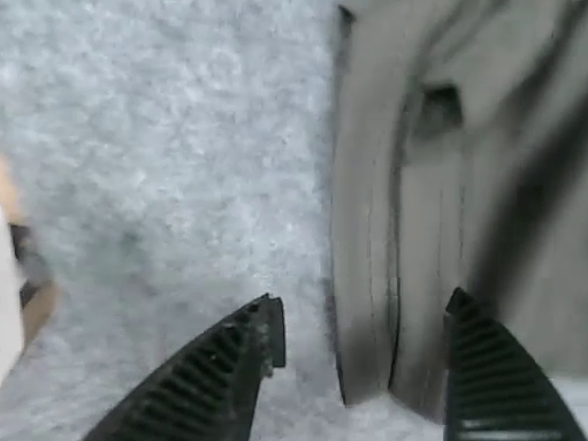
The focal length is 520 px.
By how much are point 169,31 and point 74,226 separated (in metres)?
0.054

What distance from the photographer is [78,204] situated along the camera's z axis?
0.133 m

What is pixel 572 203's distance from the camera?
143mm

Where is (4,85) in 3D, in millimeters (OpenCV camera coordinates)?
(-65, -30, 120)

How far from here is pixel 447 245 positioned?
0.483 ft

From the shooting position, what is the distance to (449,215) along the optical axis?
5.64 inches

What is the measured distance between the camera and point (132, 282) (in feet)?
0.471

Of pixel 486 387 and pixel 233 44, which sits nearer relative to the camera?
pixel 486 387

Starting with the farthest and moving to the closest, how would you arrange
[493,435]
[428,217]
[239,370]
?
[428,217], [239,370], [493,435]

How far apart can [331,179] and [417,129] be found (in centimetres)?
2.5

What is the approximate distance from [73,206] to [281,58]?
0.063 m

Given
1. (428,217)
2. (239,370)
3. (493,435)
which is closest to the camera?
(493,435)

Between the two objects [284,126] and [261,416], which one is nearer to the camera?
[284,126]

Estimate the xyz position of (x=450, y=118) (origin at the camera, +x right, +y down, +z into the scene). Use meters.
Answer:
(0.039, -0.026, 0.132)

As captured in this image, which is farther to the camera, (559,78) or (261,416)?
(261,416)

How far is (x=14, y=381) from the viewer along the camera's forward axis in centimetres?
15.5

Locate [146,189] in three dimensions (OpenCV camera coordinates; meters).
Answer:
(-0.037, -0.008, 0.132)

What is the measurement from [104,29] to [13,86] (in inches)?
0.97

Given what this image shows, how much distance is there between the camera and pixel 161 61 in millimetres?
120

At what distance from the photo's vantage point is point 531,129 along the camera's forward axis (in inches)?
5.36

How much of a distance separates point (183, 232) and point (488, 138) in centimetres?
8.4

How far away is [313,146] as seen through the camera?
0.132 m

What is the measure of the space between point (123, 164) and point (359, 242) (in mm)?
64
